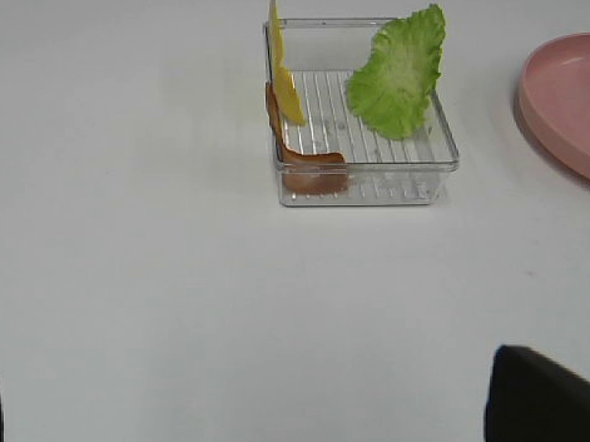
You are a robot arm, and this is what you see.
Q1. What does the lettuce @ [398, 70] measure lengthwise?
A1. approx. 10 centimetres

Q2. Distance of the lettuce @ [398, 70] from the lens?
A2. approx. 51 centimetres

